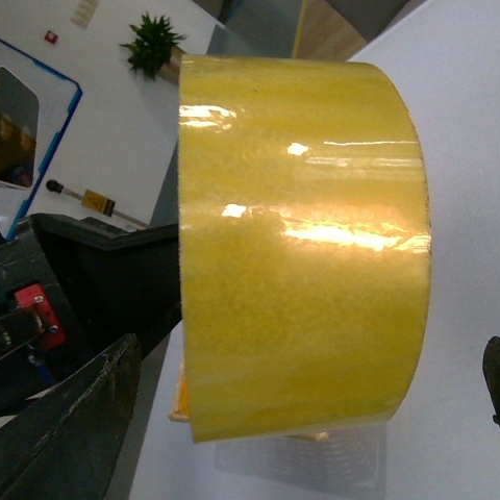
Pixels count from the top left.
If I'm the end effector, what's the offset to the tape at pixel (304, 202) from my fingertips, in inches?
0.1 inches to the left; 1.5 inches up; 0.1 inches back
